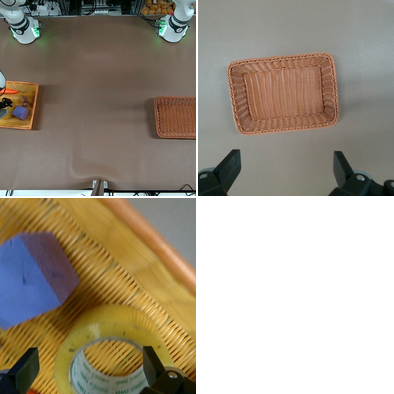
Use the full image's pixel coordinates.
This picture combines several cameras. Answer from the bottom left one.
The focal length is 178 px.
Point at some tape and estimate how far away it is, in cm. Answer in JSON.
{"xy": [111, 353], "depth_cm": 20.5}
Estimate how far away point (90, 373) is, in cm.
20.4
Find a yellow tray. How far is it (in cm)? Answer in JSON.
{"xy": [148, 270], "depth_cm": 14.6}
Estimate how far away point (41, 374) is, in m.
0.218
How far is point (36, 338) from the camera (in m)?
0.208
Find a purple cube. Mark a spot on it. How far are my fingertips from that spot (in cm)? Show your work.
Where the fingertips would meet: pixel (91, 349), depth ≈ 16.4 cm
Purple cube: pixel (15, 282), depth ≈ 13.0 cm
Ahead = object depth - fingertip depth = 13.0 - 16.4 = -3.4 cm
Right of the fingertips ≈ -5.4 cm
Down from the fingertips ≈ -6.2 cm
Distance = √(ahead² + right² + down²) = √((-3.4)² + (-5.4)² + (-6.2)²) = 8.9 cm
